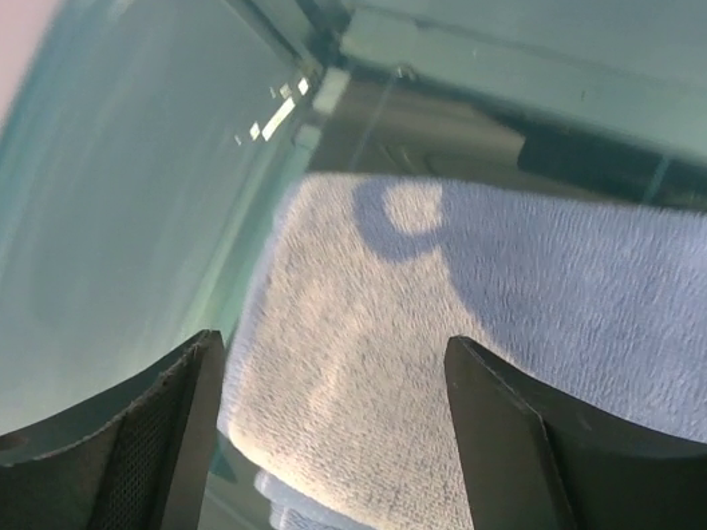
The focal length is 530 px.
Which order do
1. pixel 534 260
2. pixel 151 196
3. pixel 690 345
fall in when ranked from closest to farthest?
pixel 690 345
pixel 534 260
pixel 151 196

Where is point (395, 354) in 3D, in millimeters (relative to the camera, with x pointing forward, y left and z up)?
(197, -16, -34)

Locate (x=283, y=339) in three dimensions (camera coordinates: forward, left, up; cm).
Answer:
(21.0, 2.8, -3.0)

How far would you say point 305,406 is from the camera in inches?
7.94

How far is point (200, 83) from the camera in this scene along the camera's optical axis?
0.675ft

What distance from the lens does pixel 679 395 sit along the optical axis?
16.1 centimetres

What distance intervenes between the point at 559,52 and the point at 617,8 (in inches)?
1.02

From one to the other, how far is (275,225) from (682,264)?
0.486ft

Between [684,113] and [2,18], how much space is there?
0.22 m

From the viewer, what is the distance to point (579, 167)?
190 millimetres

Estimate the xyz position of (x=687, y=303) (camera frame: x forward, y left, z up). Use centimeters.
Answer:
(16.5, -10.5, -1.2)

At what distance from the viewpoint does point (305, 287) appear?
0.694 feet

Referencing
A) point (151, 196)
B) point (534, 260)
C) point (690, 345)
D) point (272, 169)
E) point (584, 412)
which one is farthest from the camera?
point (272, 169)

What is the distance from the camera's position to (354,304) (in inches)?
8.10

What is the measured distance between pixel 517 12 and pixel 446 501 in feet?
0.57

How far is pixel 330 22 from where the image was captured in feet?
0.76

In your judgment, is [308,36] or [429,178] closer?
[429,178]

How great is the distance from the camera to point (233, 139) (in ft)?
0.73

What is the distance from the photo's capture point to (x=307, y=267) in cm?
21.2

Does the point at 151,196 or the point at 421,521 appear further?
the point at 151,196

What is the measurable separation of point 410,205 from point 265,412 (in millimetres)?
99

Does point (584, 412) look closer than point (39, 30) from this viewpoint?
Yes
